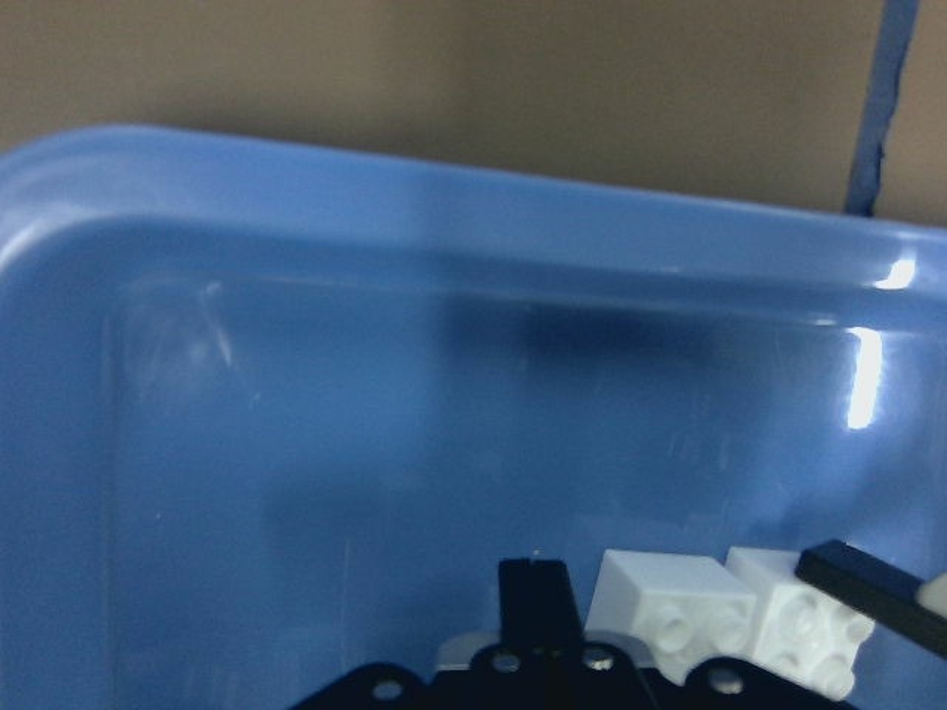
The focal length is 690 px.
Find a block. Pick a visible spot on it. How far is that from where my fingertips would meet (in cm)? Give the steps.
Where the fingertips would meet: pixel (530, 603), depth ≈ 16.0 cm
Block: pixel (678, 602), depth ≈ 15.8 cm
Ahead = object depth − fingertip depth = 15.8 − 16.0 = -0.2 cm
Right of the fingertips ≈ 3.4 cm
Down from the fingertips ≈ -0.1 cm
Distance = √(ahead² + right² + down²) = √((-0.2)² + 3.4² + (-0.1)²) = 3.4 cm
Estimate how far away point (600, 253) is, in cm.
12.0
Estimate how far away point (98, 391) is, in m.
0.13
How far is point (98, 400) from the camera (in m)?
0.13
